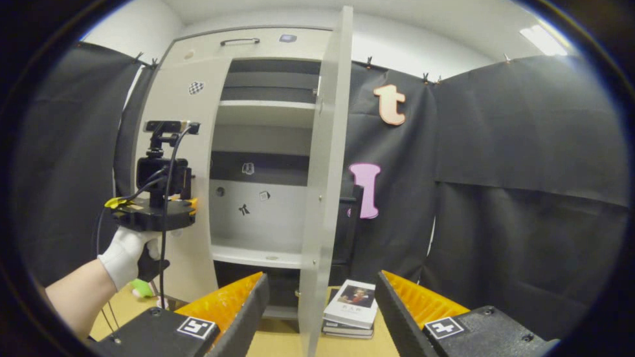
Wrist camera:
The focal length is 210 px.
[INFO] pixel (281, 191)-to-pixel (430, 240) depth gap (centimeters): 9.3
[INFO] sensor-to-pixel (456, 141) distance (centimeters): 36.1
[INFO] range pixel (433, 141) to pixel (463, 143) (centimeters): 7.5
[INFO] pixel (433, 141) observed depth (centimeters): 40.6
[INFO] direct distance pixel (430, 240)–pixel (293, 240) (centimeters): 31.9
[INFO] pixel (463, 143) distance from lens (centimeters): 34.3
